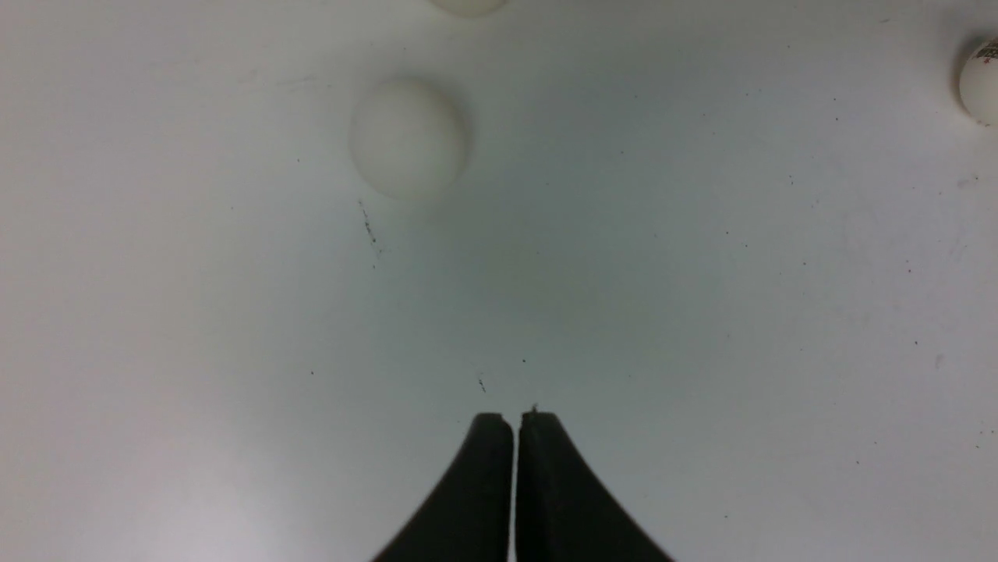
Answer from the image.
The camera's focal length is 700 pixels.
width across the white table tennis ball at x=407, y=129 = 43 mm
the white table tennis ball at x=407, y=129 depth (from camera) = 256 mm
